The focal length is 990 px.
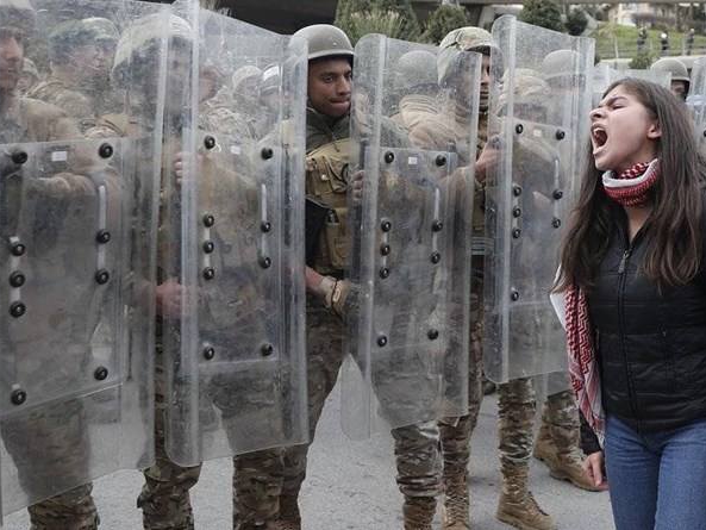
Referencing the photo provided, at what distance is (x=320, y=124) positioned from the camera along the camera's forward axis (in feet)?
11.2

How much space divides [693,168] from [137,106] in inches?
56.1

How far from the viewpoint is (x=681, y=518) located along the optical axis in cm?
225

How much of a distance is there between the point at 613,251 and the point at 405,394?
111 cm

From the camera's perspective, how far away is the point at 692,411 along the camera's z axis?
7.49ft

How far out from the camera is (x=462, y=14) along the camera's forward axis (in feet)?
80.9

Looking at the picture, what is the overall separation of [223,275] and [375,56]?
84cm

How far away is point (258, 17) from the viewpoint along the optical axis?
32417 mm

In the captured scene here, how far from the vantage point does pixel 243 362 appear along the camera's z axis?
288 centimetres

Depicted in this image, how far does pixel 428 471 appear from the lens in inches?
142

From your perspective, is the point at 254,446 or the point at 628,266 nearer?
the point at 628,266

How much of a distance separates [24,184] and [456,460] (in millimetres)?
2180

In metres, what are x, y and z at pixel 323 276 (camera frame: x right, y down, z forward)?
(-0.10, 0.04, 3.26)

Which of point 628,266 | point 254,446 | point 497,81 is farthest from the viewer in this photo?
point 497,81

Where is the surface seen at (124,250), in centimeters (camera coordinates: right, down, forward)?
(-60, -4, 263)

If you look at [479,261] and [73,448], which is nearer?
[73,448]

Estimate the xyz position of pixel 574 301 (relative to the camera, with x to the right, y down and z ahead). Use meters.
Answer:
(0.58, 0.10, 2.59)

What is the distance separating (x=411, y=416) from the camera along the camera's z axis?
11.1ft

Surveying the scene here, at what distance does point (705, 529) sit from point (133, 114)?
1754mm

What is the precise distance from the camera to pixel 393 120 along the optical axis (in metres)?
3.16

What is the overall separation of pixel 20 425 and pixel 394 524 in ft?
7.00

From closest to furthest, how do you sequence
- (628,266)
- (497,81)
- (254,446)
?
(628,266) → (254,446) → (497,81)

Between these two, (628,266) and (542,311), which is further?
(542,311)
